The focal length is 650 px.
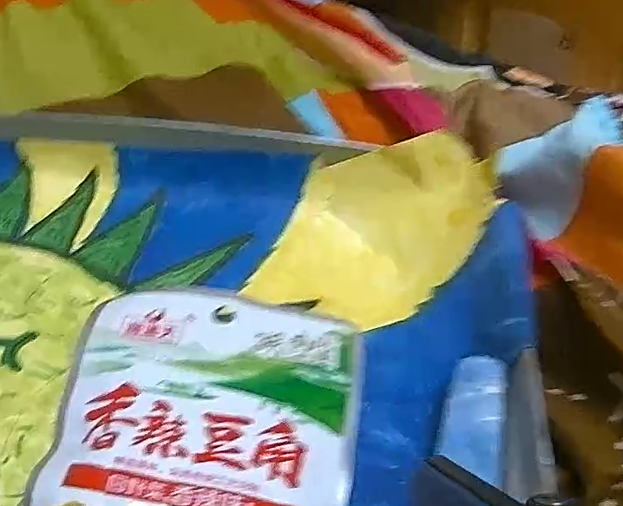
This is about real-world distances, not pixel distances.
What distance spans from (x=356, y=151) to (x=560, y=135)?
9.9 cm

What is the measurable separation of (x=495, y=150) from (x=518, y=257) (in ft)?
0.350

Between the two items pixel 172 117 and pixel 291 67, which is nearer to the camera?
pixel 172 117

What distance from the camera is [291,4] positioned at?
1.419 feet

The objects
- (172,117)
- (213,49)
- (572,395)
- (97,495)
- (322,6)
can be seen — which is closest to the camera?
(97,495)

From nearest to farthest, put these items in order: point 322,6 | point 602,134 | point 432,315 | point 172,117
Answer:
1. point 432,315
2. point 602,134
3. point 172,117
4. point 322,6

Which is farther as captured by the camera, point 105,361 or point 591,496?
point 105,361

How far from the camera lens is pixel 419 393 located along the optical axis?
22.1 cm

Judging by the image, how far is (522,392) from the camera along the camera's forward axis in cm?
19.0

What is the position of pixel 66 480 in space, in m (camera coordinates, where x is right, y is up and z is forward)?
(-0.069, -0.065, 0.167)

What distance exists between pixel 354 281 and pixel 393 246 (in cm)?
2.4

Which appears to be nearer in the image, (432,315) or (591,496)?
(591,496)

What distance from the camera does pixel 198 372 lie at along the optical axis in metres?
0.199

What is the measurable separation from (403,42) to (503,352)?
0.277 m

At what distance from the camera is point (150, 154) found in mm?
303

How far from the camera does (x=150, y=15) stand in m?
0.366

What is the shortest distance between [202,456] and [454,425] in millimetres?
78

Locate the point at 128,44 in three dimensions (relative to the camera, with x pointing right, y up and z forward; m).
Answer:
(-0.101, 0.121, 0.349)

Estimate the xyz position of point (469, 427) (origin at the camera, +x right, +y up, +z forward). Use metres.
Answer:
(0.051, -0.053, 0.194)

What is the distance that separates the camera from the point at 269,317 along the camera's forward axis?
8.96 inches

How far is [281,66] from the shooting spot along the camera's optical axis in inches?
14.73

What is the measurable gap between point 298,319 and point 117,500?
92 mm

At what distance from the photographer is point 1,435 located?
0.197 metres
